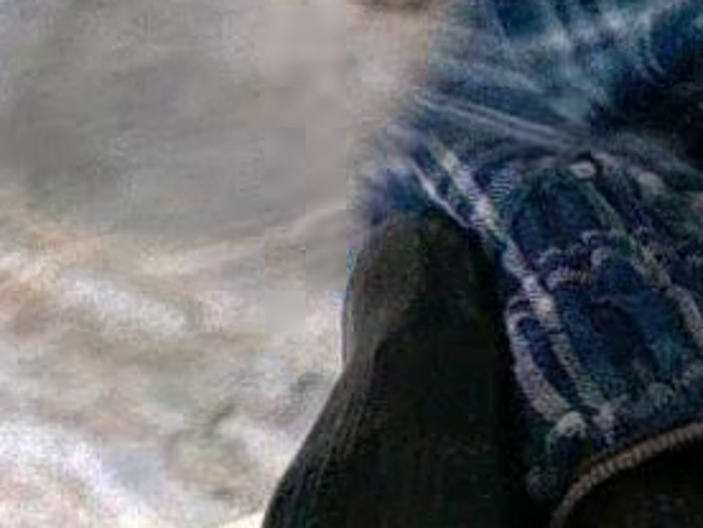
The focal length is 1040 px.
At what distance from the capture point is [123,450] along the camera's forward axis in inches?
33.50

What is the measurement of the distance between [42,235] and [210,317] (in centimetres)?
18.7

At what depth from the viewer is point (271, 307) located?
824 millimetres

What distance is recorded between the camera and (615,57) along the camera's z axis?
4.71 inches

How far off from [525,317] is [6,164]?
37.14 inches

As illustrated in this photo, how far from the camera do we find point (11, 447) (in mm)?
893

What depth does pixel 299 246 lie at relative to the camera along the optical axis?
0.825 meters

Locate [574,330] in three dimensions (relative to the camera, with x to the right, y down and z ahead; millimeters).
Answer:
(15, 4, 67)

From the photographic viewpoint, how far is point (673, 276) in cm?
7.1

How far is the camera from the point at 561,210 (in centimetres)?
7.8

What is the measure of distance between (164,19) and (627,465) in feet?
2.968

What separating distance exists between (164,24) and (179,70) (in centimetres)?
4.9

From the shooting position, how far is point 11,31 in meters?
0.977

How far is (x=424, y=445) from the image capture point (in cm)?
6.2

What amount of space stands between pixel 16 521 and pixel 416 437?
88.3cm

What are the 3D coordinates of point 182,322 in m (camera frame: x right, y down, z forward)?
(-0.136, 0.046, 0.852)

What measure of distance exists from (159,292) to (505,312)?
81.2 cm

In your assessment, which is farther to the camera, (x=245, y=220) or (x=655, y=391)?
(x=245, y=220)

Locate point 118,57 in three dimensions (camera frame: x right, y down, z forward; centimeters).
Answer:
(-20.6, -18.5, 92.6)

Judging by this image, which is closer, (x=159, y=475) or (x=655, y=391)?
(x=655, y=391)

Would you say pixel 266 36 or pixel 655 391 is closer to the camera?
pixel 655 391
